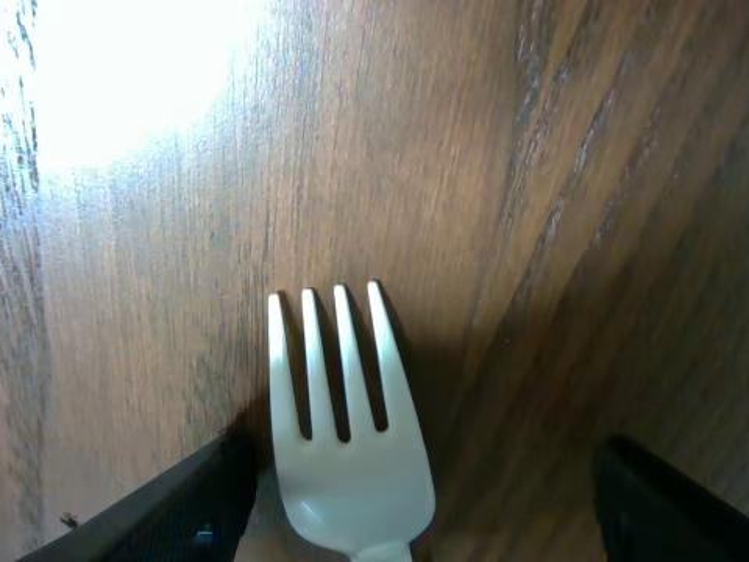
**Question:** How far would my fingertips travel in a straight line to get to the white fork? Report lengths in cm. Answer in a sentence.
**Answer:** Measured at the fingertips, my distance to the white fork is 1.2 centimetres.

